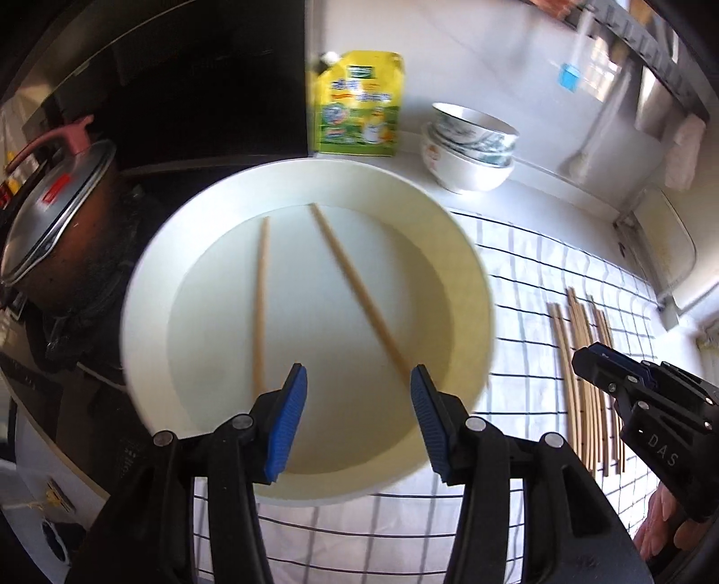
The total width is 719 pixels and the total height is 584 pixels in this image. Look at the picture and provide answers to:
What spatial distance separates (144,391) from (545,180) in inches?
25.16

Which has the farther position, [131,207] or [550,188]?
[550,188]

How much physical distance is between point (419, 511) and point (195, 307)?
0.269 meters

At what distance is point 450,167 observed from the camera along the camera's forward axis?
310mm

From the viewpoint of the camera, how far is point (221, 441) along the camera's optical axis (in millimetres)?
64

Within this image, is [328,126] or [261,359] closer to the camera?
[261,359]

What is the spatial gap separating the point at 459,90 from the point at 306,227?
324 mm

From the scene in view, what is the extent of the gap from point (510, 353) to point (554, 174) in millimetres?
396

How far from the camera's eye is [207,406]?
0.184 meters

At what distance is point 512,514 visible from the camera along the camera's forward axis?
170mm

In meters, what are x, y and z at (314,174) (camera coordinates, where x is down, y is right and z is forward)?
(-0.132, -0.046, 0.263)

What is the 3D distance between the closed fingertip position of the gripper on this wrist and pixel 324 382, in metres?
0.083

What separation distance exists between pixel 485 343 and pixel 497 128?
32.6 cm

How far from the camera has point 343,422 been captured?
0.191 m

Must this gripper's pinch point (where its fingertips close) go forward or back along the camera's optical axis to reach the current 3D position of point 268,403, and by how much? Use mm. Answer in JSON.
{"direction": "back", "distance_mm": 44}

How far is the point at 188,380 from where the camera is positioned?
192 millimetres

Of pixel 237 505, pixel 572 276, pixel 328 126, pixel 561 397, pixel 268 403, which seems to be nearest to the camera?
pixel 237 505

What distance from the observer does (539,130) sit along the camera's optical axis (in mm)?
328

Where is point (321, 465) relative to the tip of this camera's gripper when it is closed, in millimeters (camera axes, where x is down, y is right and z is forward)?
(84, -27, 42)

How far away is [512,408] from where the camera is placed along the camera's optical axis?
0.224m

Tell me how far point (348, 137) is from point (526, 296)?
342 millimetres

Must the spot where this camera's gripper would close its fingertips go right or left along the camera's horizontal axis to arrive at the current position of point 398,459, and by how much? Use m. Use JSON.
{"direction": "right", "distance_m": 0.026}

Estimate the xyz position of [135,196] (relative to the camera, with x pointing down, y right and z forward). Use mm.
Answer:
(-132, -284, 243)

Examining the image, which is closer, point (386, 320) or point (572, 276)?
point (386, 320)

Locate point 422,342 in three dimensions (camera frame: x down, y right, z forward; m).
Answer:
(0.034, 0.053, 0.227)

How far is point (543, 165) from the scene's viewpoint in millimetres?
386

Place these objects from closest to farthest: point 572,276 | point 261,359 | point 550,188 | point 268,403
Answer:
1. point 268,403
2. point 261,359
3. point 572,276
4. point 550,188
